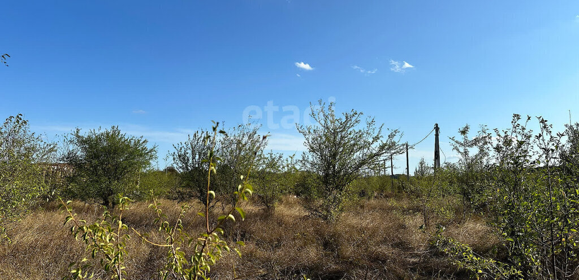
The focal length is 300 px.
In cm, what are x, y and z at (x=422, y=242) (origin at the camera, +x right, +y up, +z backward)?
(311, -241, -707)

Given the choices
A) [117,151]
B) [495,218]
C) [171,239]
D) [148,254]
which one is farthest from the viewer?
[117,151]

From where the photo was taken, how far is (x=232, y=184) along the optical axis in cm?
980

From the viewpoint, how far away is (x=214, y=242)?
155 centimetres

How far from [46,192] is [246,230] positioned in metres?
4.58

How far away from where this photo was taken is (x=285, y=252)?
630 cm

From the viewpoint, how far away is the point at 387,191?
2059 cm

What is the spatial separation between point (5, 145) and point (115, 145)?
14.1 ft

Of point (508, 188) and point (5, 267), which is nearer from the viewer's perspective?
point (508, 188)

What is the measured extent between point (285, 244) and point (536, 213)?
476cm

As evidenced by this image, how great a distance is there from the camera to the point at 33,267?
484cm

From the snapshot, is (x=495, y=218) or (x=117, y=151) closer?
(x=495, y=218)

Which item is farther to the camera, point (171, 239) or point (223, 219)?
point (171, 239)

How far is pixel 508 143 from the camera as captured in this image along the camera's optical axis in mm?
3828

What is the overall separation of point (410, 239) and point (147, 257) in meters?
5.72

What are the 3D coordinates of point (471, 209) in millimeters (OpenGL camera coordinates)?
(6297, -2411, -10406)

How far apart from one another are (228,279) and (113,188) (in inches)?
278

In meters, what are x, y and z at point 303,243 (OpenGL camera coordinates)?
(0.33, -2.38, -6.92)

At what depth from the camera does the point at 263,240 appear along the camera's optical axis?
24.7 ft

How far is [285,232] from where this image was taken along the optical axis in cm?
796

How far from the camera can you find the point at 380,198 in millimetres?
18172

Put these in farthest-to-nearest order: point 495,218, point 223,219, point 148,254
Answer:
point 148,254 → point 495,218 → point 223,219

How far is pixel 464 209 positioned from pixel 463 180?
4.69 feet
